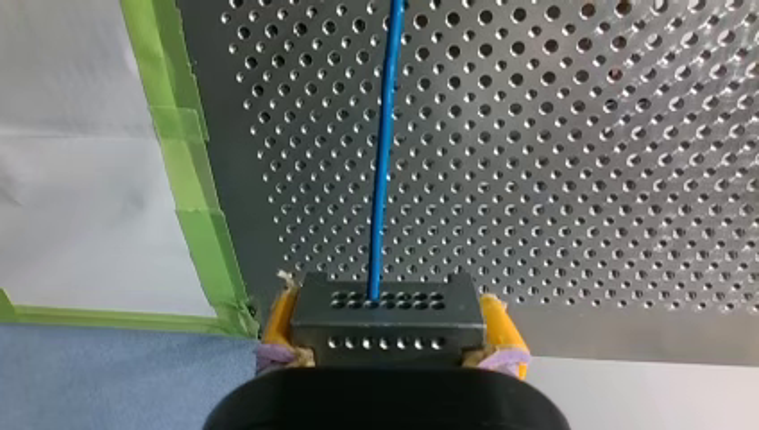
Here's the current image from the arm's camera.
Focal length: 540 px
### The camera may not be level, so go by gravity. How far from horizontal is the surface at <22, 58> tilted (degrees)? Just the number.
5

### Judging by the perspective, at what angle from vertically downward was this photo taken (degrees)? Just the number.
35

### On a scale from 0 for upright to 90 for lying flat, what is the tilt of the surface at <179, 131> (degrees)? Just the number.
90

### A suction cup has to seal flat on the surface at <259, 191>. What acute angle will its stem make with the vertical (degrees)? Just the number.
0

